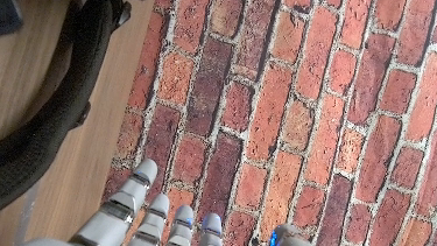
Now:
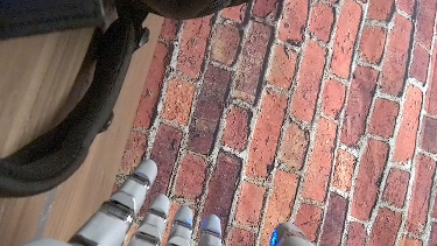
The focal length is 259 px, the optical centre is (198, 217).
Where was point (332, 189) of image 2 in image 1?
[336, 170]
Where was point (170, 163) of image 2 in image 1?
[168, 146]
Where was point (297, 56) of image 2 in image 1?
[304, 25]
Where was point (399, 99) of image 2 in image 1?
[417, 70]
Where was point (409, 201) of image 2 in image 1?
[421, 182]
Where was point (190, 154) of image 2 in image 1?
[188, 136]
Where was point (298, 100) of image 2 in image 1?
[304, 75]
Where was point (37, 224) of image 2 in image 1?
[19, 220]
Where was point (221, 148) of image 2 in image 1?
[221, 129]
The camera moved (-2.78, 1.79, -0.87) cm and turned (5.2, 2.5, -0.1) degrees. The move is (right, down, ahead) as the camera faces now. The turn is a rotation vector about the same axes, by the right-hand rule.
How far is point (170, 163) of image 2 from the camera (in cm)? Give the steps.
Same point in image 1: (168, 146)
Lens distortion: small, but non-square pixels can throw off triangulation
Estimated depth ≈ 55.1 cm
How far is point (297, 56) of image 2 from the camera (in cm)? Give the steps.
Same point in image 1: (304, 25)
Lens distortion: small, but non-square pixels can throw off triangulation
Estimated depth ≈ 60.1 cm
